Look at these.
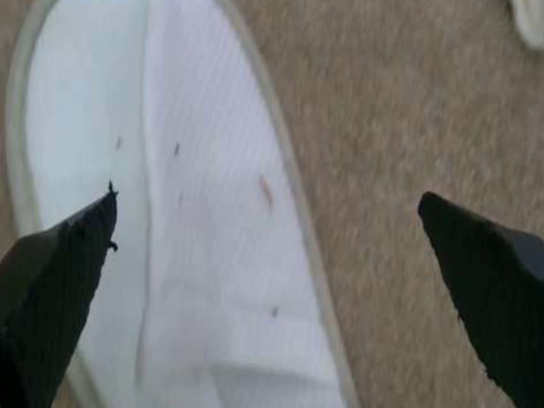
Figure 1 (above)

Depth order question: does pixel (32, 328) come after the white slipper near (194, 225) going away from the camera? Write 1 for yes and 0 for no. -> 0
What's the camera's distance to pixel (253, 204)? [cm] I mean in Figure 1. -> ~17.6 centimeters
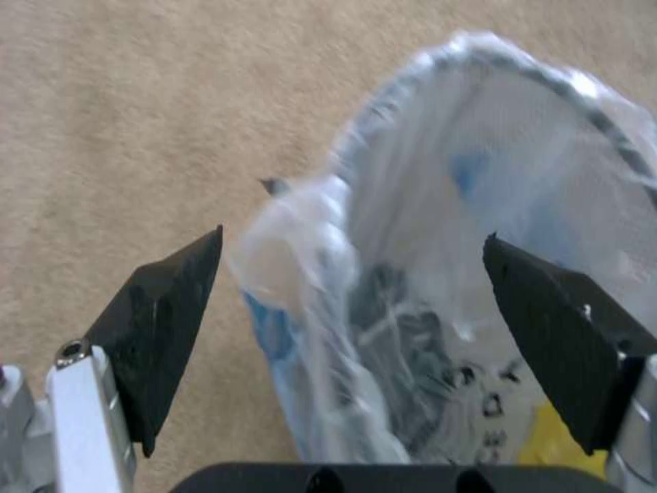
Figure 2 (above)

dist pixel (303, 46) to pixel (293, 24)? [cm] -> ~3.1 centimeters
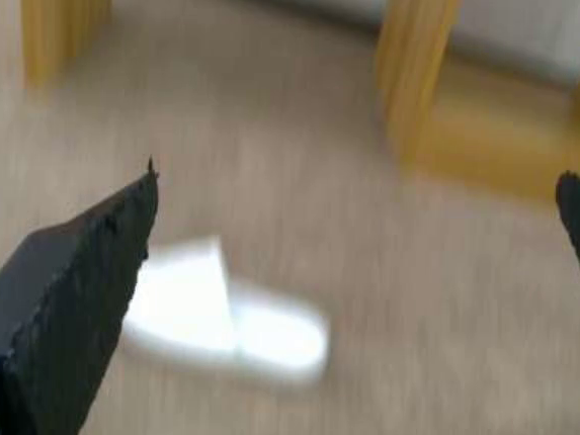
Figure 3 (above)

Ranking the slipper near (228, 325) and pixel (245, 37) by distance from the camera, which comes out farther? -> Pixel (245, 37)
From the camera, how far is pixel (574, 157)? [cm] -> ~92.0 centimeters
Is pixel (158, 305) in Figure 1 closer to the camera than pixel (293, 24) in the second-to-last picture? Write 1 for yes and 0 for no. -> 1
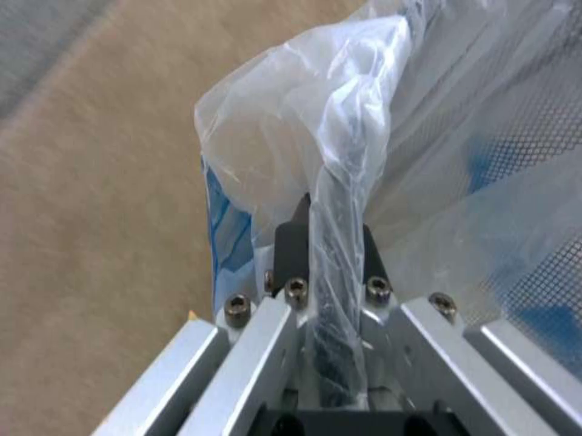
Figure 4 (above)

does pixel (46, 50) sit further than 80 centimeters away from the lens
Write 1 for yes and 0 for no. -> 0
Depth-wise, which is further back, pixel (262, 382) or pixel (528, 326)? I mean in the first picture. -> Pixel (262, 382)
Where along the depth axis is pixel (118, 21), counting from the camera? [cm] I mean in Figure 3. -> ~107.5 centimeters
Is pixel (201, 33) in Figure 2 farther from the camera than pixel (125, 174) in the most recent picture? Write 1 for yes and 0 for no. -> 1
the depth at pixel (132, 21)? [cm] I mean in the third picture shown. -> ~109.1 centimeters
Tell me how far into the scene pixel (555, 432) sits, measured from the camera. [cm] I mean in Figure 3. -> ~58.2 centimeters
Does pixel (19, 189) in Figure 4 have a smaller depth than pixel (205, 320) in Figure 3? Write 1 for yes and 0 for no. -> 1
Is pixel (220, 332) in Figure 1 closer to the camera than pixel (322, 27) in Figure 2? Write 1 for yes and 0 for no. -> 1
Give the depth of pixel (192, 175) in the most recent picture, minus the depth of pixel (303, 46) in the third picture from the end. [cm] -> -7.0 centimeters
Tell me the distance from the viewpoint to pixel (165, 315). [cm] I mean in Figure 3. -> ~54.7 centimeters
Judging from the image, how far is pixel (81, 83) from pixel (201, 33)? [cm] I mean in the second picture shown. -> ~15.4 centimeters
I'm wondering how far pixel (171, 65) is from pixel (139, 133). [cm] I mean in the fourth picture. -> ~9.8 centimeters
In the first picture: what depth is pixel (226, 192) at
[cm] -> ~17.2 centimeters
